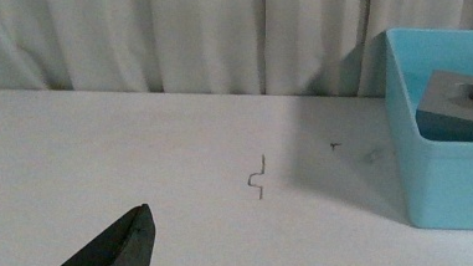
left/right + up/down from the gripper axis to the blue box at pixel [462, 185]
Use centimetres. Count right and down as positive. [+13.0, +19.9]
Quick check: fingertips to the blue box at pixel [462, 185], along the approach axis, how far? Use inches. 10.0
